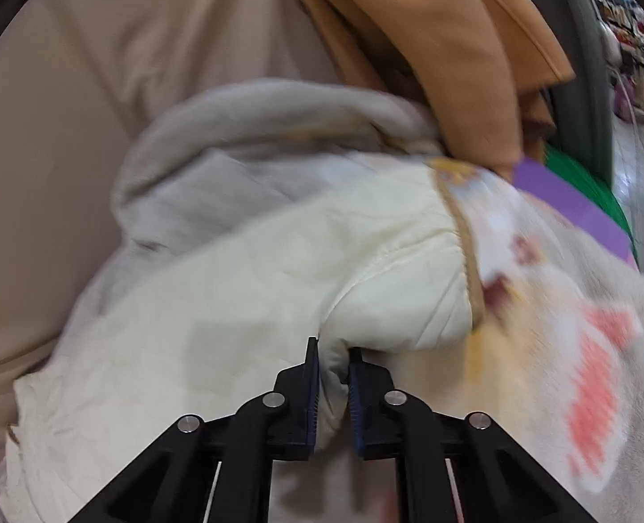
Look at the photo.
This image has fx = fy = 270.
(1) How far is point (424, 322) from point (153, 265)? Report lengths in centimeters. No need to be exact. Say it as you would aloud.
Solution: twenty-four centimetres
(2) What's the z-distance of point (228, 229) from the camera? Report lengths in centimeters. No need to be exact. Say it as you would aloud.
Solution: twenty-one centimetres
(3) Which is closest to the camera between point (424, 322) and point (125, 226)?
Solution: point (424, 322)
(4) What depth does the camera see point (240, 115) at? Report lengths in centimeters. No need to be exact. Say it as you would aloud.
Solution: twenty centimetres
(5) How far back from the lens is point (153, 265)? Report lengths in centimeters. No need to be exact. Say it as you would aloud.
Solution: twenty-three centimetres
